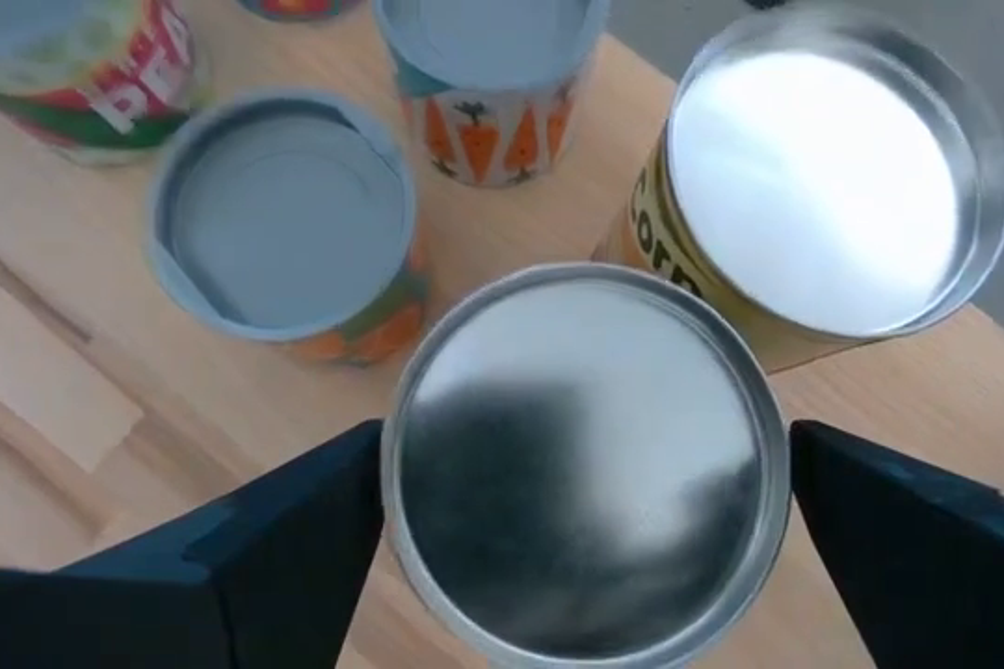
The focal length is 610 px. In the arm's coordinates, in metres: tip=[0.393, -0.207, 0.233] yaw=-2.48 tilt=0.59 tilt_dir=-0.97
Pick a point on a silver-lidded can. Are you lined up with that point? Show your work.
Silver-lidded can: at (584, 437)
Going straight down, the gripper lands at: (601, 439)
Gap right in the image ≈ -0.005 m
Gap up in the image ≈ 0.000 m
Image right, in the arm's axes = (cos(yaw), sin(yaw)) = (cos(-2.48), sin(-2.48)) = (-0.789, -0.614)
Image up, in the arm's axes = (-sin(yaw), cos(yaw)) = (0.614, -0.789)
Move = gap right × image right + gap up × image up = -0.005 × (-0.789, -0.614) + 0.000 × (0.614, -0.789) = (0.004, 0.003) m
Target = tip + move = (0.393, -0.207) + (0.004, 0.003) = (0.397, -0.204) m
Distance to move = √(0.004² + 0.003²) = 0.005 m
Lined up (within 0.02 m)? 0.005 < 0.02, so yes
